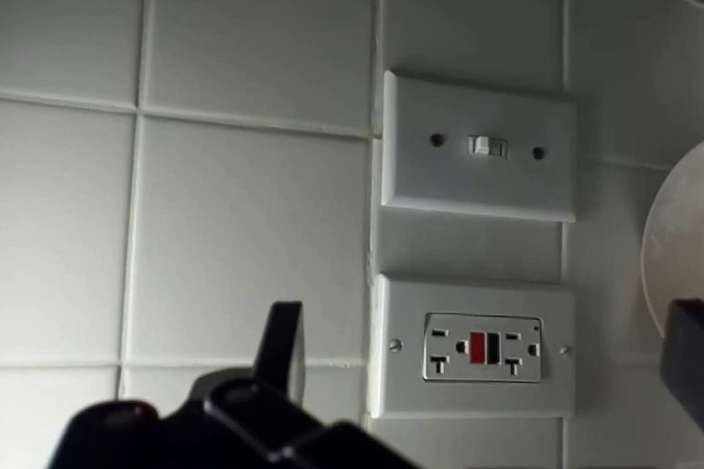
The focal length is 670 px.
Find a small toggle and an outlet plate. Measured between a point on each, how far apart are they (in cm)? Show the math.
Small toggle: at (488, 146), depth ≈ 35.2 cm
Outlet plate: at (471, 399), depth ≈ 33.7 cm
Offset across the image ≈ 13.0 cm
Depth offset = 35.2 − 33.7 = 1.5 cm
Total distance = √(offset across the image² + depth offset²) = √(13.0² + 1.5²) = 13.1 cm
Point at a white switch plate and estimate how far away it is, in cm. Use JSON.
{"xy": [412, 170], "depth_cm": 33.6}
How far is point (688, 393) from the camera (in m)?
0.148
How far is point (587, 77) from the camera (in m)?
0.384
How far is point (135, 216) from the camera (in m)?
0.297
